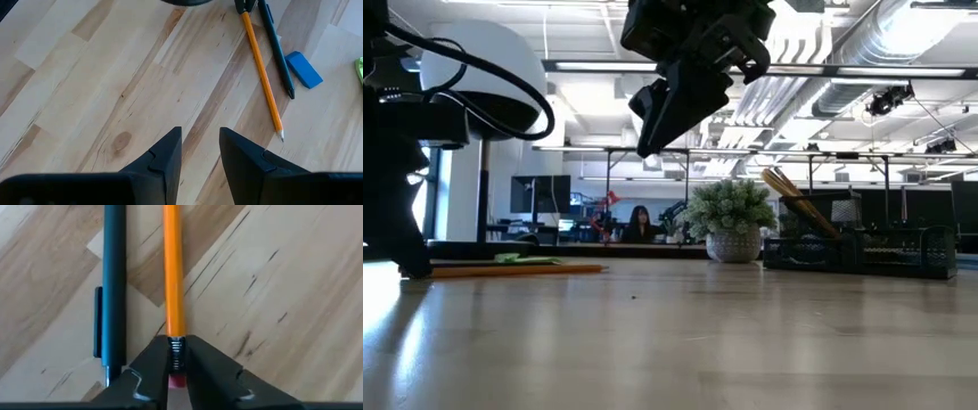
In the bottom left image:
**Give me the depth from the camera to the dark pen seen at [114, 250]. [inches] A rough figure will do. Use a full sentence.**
The estimated depth of the dark pen seen at [114, 250] from the camera is 4in.

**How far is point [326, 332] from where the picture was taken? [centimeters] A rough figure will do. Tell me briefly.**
The z-distance from the camera to point [326, 332] is 12cm.

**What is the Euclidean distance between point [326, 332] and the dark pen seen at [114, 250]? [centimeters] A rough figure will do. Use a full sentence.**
The actual distance between point [326, 332] and the dark pen seen at [114, 250] is close to 10cm.

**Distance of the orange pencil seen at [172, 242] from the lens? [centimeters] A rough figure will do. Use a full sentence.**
Measured from the camera, the orange pencil seen at [172, 242] is 11cm away.

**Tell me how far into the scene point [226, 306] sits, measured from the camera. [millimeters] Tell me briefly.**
The z-distance from the camera to point [226, 306] is 117mm.

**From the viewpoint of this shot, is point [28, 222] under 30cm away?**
Yes.

